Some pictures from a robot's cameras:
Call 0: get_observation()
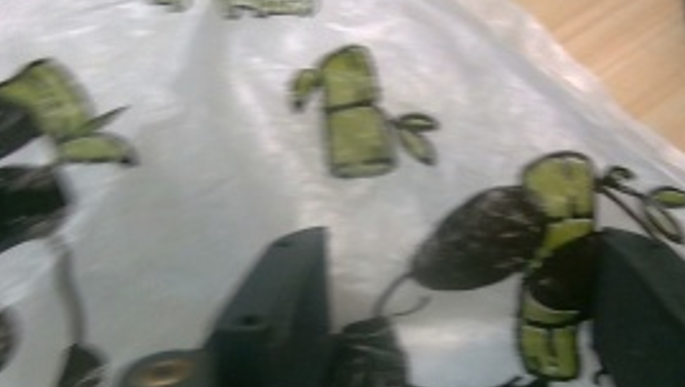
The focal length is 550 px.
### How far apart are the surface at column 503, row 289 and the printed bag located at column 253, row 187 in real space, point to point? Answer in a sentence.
Measured point to point, the surface at column 503, row 289 and the printed bag located at column 253, row 187 are 5.6 centimeters apart.

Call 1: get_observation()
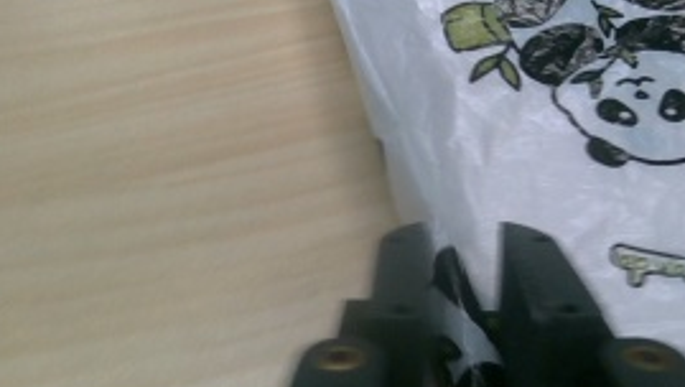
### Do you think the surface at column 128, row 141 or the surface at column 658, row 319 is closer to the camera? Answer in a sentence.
Looking at the surface at column 128, row 141 and the surface at column 658, row 319, the camera sits closer to the surface at column 658, row 319.

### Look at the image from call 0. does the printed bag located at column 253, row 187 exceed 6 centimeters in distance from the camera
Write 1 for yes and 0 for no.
1

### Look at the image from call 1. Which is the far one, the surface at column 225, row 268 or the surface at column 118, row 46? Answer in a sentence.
Comparing how far the surface at column 225, row 268 and the surface at column 118, row 46 are from the camera, the farther is the surface at column 118, row 46.

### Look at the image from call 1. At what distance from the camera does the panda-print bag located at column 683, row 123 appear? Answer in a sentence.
The distance between the lens and the panda-print bag located at column 683, row 123 is 12.8 centimeters.

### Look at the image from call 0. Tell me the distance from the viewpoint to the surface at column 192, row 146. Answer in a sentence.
The surface at column 192, row 146 has a depth from the camera of 12.7 centimeters.

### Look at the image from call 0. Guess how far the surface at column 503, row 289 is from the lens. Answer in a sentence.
Measured from the camera, the surface at column 503, row 289 is 9.4 centimeters away.

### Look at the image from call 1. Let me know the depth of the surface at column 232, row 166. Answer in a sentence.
Looking through the camera, the surface at column 232, row 166 is about 13.8 centimeters away.

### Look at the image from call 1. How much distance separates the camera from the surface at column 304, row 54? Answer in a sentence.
The estimated depth of the surface at column 304, row 54 from the camera is 15.7 centimeters.

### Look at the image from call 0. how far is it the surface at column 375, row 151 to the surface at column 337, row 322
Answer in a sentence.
Between the surface at column 375, row 151 and the surface at column 337, row 322, the distance is 4.1 centimeters.

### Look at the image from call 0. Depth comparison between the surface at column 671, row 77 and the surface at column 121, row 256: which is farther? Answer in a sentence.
Comparing the surface at column 671, row 77 with the surface at column 121, row 256, the object at greater depth is the surface at column 671, row 77.

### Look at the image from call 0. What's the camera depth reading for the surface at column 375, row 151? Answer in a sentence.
The surface at column 375, row 151 is at a depth of 12.1 centimeters.

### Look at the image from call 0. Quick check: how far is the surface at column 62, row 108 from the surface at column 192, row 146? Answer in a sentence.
A straight line from the surface at column 62, row 108 to the surface at column 192, row 146 would be 3.7 centimeters long.

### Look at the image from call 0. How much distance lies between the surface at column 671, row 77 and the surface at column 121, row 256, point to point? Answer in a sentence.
In the real scene, the surface at column 671, row 77 and the surface at column 121, row 256 are separated by 14.5 centimeters, point to point.

